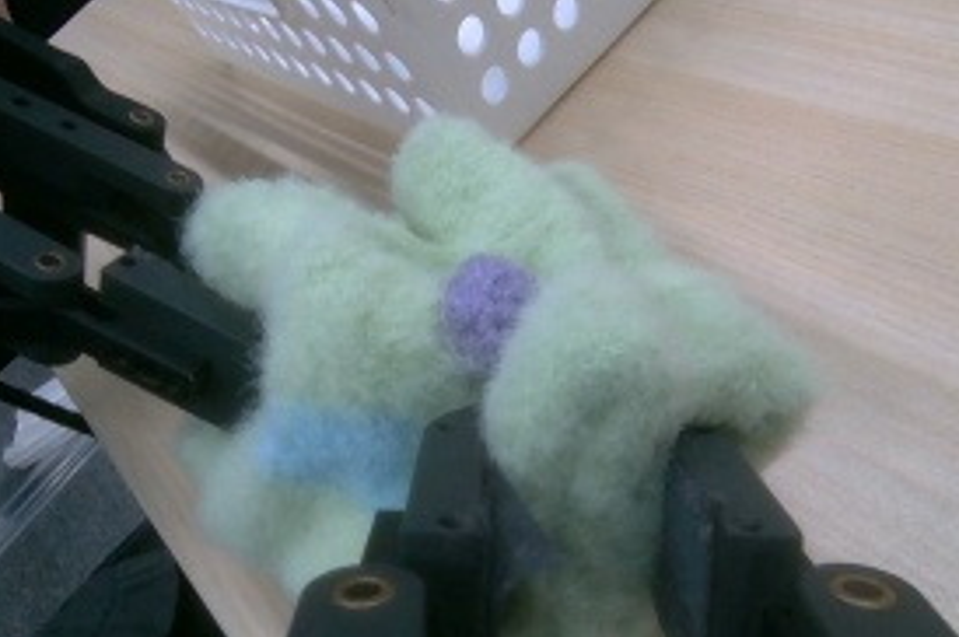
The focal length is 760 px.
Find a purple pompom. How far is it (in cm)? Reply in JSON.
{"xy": [488, 292], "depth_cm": 9.7}
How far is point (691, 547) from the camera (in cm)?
8.0
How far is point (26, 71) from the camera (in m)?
0.161
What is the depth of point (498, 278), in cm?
9.8
